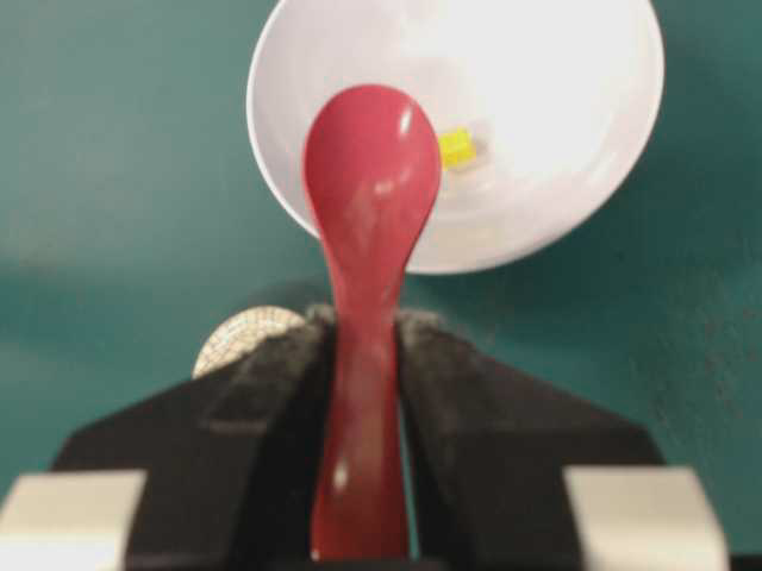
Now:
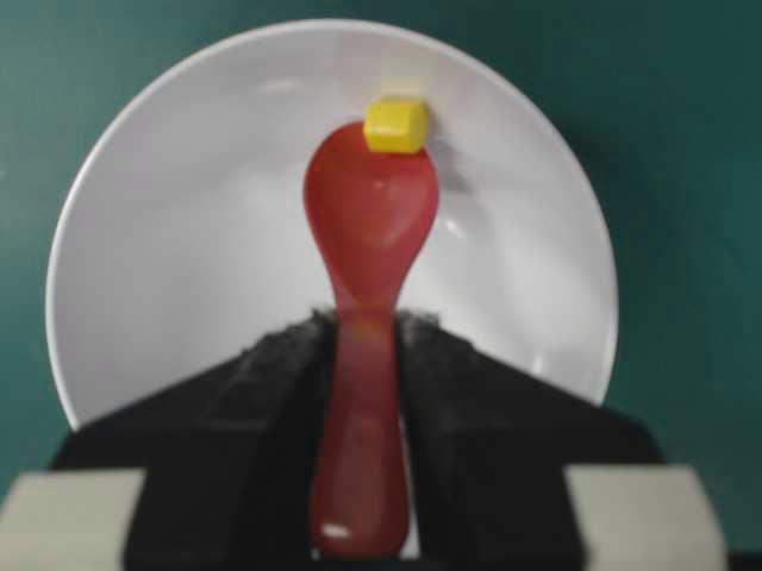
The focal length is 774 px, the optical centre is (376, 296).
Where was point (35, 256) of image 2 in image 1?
[211, 142]
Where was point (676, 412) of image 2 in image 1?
[732, 194]
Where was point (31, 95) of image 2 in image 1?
[212, 37]
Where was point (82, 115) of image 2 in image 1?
[249, 45]
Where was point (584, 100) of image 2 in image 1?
out of view
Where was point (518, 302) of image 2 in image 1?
[586, 95]
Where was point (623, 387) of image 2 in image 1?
[683, 180]
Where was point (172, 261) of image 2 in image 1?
[321, 95]
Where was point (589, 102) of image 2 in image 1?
out of view
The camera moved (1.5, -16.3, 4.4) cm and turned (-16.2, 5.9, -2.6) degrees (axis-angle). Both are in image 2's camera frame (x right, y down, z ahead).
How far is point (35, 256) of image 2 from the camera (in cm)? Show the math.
Match in image 1: (211, 142)
Lens distortion: small
Without the rotation = (211, 142) rotated by (16.2, -5.9, 2.6) degrees = (116, -126)
Shift in y = -126 − 256 = -382 px
Pixels from centre = -126 − 296 = -422 px
Depth = (focal length × move down − pixels from centre × move ahead) ÷ shift = (774 × (-16.3) − (-422) × 4.4) ÷ (-382) = (-12616.2 − (-1856.8)) ÷ (-382) = -10759.4 ÷ (-382) = 28.2 cm
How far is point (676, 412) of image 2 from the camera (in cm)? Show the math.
Match in image 1: (732, 194)
Lens distortion: small
Without the rotation = (732, 194) rotated by (16.2, -5.9, 2.6) degrees = (672, -18)
Shift in y = -18 − 412 = -430 px
Pixels from centre = -18 − 296 = -314 px
Depth = (focal length × move down − pixels from centre × move ahead) ÷ shift = (774 × (-16.3) − (-314) × 4.4) ÷ (-430) = (-12616.2 − (-1381.6)) ÷ (-430) = -11234.6 ÷ (-430) = 26.1 cm
